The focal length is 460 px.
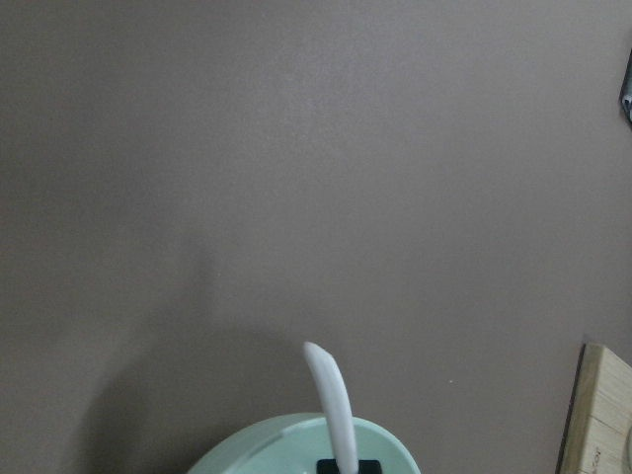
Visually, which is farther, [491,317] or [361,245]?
[491,317]

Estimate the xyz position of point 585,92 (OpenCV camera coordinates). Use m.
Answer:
(0.254, -0.139, 0.432)

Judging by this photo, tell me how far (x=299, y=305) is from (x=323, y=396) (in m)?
0.085

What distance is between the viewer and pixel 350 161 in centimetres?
26.6

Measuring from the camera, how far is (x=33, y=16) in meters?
0.177

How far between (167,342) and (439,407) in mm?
187

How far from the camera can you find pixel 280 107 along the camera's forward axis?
240 millimetres

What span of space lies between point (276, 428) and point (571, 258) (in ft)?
1.069

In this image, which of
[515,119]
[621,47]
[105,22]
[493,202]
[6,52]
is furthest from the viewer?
[621,47]

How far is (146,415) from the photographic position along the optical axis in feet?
0.641

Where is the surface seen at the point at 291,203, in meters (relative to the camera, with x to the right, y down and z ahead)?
(-0.013, -0.019, 0.242)

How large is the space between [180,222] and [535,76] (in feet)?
1.078

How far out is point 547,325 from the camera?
0.379 metres

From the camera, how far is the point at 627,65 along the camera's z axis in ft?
1.609

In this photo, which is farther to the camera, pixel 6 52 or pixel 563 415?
pixel 563 415

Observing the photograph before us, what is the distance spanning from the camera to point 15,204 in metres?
0.172

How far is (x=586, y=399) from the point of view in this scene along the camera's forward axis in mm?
393

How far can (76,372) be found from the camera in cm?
18.1

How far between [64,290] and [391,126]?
0.201m

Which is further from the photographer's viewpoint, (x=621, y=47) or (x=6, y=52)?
(x=621, y=47)

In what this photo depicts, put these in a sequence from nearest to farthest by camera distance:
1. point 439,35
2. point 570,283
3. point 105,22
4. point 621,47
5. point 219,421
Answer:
point 105,22 → point 219,421 → point 439,35 → point 570,283 → point 621,47

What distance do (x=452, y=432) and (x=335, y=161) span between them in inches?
7.72

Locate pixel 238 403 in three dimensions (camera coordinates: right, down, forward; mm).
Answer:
(-37, 78, 220)
